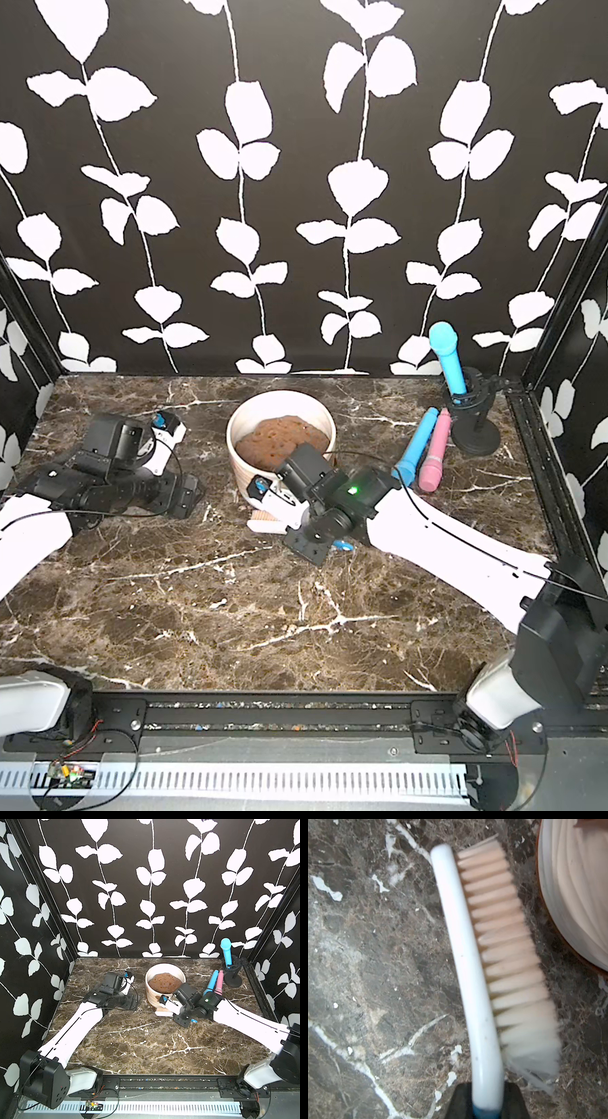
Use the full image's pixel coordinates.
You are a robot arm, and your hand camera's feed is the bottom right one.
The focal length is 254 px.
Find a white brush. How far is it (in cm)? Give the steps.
Pixel: (469, 958)
Edges: (458, 982), (540, 968)
Apparent size = sqrt((540 - 458)**2 + (982 - 968)**2) = 83 px
True size ~ 2.9 cm
Depth = focal length * true size / apparent size = 254 * 2.9 / 83 = 8.9 cm
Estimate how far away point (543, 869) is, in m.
0.197
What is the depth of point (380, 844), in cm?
22.7
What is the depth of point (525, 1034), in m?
0.084
